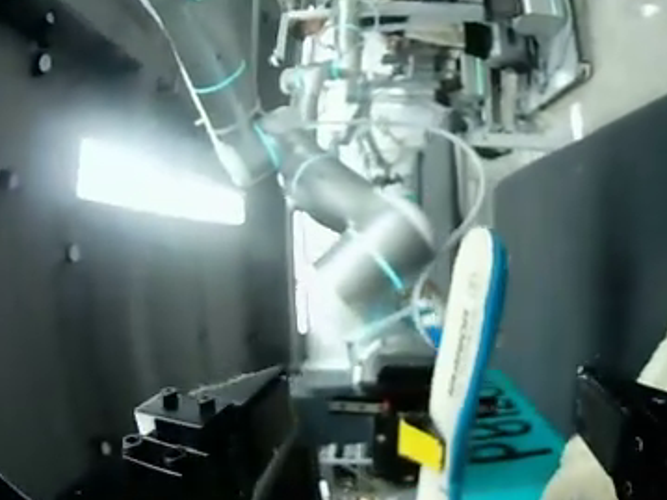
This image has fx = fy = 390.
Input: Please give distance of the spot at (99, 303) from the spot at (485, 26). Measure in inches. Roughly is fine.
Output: About 131 in.
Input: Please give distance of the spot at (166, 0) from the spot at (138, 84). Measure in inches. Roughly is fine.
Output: About 115 in.
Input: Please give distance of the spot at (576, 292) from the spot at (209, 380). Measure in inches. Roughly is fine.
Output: About 178 in.
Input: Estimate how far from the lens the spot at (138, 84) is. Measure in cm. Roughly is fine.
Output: About 275 cm from the camera.
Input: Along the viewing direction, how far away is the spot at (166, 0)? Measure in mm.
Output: The camera is 415 mm from the spot at (166, 0).
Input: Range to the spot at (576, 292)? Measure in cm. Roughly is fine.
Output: 38 cm from the camera.
